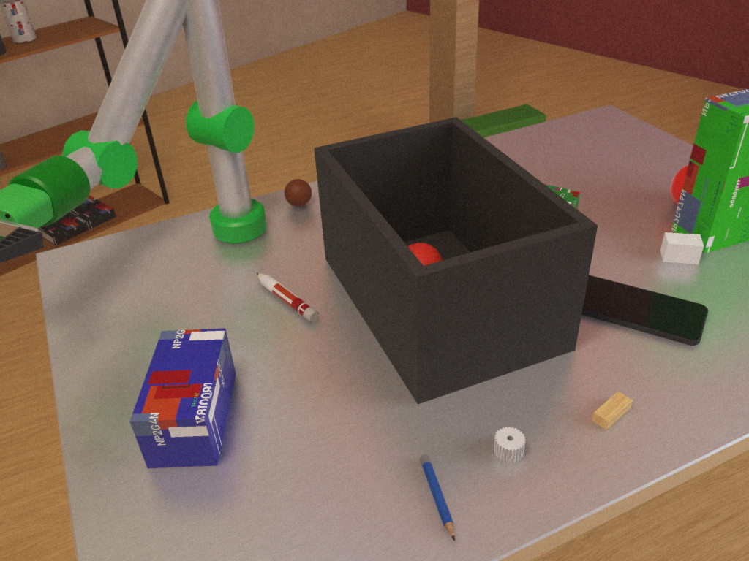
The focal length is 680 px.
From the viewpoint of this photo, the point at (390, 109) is 311.4 centimeters away.
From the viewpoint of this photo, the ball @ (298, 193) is 104.5 centimeters away.
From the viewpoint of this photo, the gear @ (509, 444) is 66.0 centimeters away.
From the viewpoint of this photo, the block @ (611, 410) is 69.6 centimeters away.
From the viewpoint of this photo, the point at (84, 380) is 78.1 centimeters away.
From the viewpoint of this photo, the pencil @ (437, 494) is 62.9 centimeters away.
